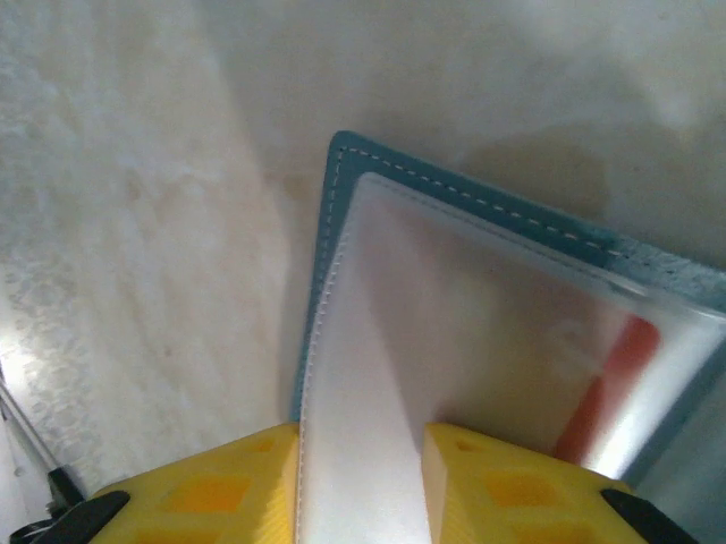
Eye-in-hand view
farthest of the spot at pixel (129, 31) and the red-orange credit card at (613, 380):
the spot at pixel (129, 31)
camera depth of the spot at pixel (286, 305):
13 centimeters
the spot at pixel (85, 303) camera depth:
24 centimeters
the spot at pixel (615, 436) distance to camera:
7 centimeters
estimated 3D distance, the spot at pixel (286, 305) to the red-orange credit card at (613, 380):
8 centimeters
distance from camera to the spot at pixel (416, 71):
8 centimeters
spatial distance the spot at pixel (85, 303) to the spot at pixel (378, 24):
23 centimeters
